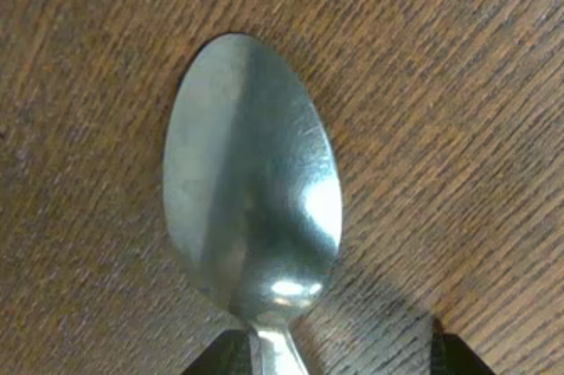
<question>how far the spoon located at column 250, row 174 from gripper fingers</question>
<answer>36 millimetres.</answer>
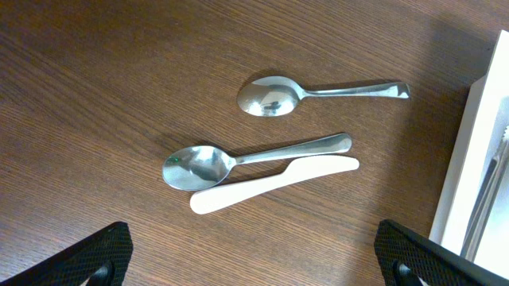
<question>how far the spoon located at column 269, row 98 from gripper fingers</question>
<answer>189 millimetres.</answer>
